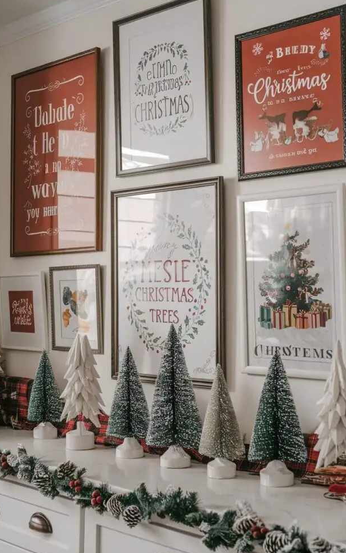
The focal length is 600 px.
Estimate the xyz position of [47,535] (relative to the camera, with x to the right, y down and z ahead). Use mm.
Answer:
(-378, 782, 1811)

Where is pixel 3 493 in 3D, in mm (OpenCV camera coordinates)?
(-556, 711, 1963)

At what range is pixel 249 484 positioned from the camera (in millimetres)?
1660

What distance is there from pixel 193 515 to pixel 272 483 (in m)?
0.31

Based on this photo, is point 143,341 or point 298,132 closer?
point 298,132

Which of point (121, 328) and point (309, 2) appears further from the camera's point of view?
point (121, 328)

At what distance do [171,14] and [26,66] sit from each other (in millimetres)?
819

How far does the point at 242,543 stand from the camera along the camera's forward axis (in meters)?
1.33

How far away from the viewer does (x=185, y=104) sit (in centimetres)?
206

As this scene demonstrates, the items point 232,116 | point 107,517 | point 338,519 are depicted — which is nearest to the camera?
point 338,519

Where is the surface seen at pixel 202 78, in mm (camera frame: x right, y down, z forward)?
(100, -667, 2017)

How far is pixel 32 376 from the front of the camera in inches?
101

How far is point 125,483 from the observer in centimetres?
165

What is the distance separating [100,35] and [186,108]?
0.57m

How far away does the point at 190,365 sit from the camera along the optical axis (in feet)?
6.57

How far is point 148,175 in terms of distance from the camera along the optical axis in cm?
218

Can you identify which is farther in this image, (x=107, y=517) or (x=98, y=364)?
(x=98, y=364)

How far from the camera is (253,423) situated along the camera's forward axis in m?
1.88

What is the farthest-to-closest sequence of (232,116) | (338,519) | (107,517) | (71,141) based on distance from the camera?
(71,141) > (232,116) > (107,517) > (338,519)

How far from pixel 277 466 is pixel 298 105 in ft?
3.47

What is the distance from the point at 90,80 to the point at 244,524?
173cm

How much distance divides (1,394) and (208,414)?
42.8 inches

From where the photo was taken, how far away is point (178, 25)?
208 centimetres
